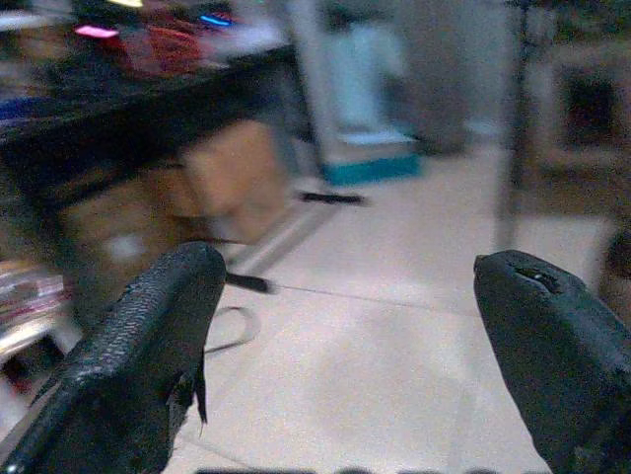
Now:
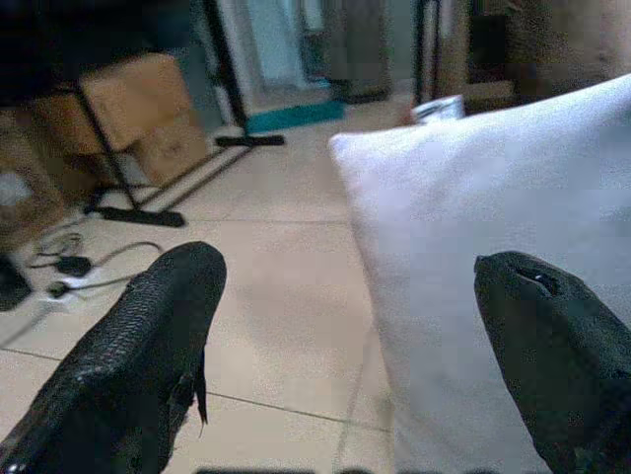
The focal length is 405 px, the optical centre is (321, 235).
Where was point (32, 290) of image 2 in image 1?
hidden
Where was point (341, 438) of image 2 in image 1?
out of view
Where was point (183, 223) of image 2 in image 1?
[269, 288]
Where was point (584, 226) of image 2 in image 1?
out of view
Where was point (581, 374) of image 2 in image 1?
on the gripper
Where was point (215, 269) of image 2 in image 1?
on the gripper
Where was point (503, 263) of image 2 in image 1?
on the gripper
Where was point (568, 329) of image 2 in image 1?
on the gripper
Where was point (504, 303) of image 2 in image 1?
on the gripper
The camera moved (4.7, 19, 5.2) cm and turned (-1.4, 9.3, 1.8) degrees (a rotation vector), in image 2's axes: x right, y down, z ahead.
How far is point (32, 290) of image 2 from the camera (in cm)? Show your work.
In image 1: hidden, so can't triangulate
Depth ≈ 105.4 cm
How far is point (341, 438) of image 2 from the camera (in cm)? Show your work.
In image 1: out of view, so can't triangulate
Depth ≈ 60.0 cm
